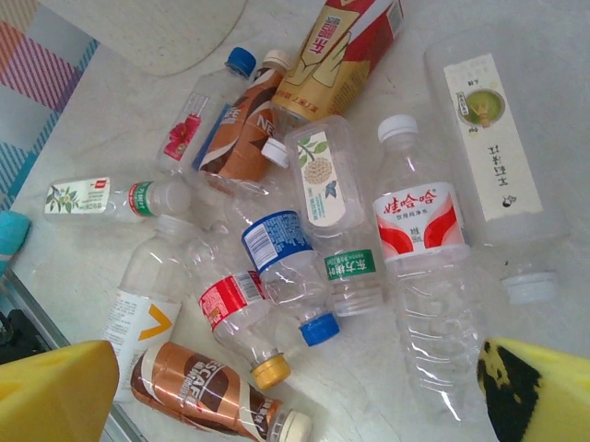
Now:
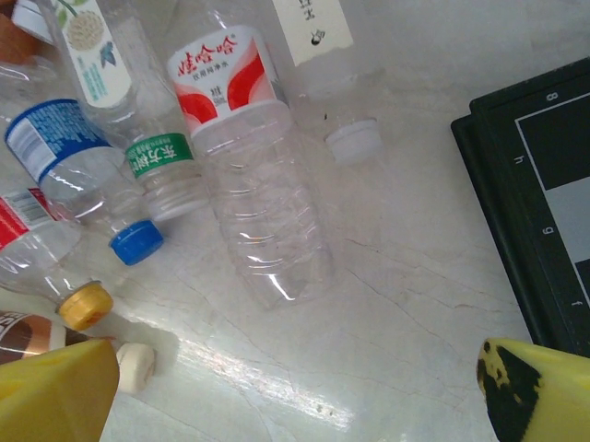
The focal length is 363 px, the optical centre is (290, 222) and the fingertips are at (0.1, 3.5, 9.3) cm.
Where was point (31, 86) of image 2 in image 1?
[266, 198]
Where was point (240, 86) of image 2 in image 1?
[435, 230]
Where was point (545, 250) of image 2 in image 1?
out of view
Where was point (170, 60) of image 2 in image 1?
[378, 199]
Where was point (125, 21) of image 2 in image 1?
[347, 166]
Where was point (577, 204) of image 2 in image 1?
out of view
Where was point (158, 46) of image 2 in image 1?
[365, 184]
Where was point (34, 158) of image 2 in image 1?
[261, 253]
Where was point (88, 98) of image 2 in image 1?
[309, 217]
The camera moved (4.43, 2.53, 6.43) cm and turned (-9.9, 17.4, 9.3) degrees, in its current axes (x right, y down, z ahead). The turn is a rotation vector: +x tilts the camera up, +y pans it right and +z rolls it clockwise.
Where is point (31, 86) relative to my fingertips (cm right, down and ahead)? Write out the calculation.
Match in image 1: (266, 198)
Lens distortion: small
With the camera's turn undone = (266, 198) rotated by (9.9, -17.4, -9.3) degrees = (138, 144)
Parallax in x = 138 - 31 = 107 px
Pixels from centre = 138 - 290 = -152 px
Depth = (focal length * move right - pixels from centre * move ahead) / parallax = (363 * 4.43 - (-152) * 6.43) / 107 = (1608.09 - (-977.36)) / 107 = 2585.45 / 107 = 24.2 cm
Right of the camera ~ -17.5 cm
Down from the camera ~ -9.2 cm
Offset = (right, down, depth) - fingertips = (-17.5, -9.2, 24.2) - (0.1, 3.5, 9.3) = (-17.6, -12.7, 14.9) cm
Between the fingers? no
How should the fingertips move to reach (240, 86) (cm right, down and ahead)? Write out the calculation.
Match in image 1: (435, 230)
Lens distortion: small
With the camera's turn undone = (435, 230) rotated by (9.9, -17.4, -9.3) degrees = (314, 155)
Parallax in x = 314 - 240 = 74 px
Pixels from centre = 314 - 290 = 24 px
Depth = (focal length * move right - pixels from centre * move ahead) / parallax = (363 * 4.43 - 24 * 6.43) / 74 = (1608.09 - 154.32) / 74 = 1453.77 / 74 = 19.6 cm
Right of the camera = (x - centre x) * depth / focal length = (240 - 290) * 19.6 / 363 = -2.7 cm
Down from the camera = (y - centre y) * depth / focal length = (86 - 222) * 19.6 / 363 = -7.3 cm
Offset = (right, down, depth) - fingertips = (-2.7, -7.3, 19.6) - (0.1, 3.5, 9.3) = (-2.8, -10.8, 10.3) cm
Between the fingers? no
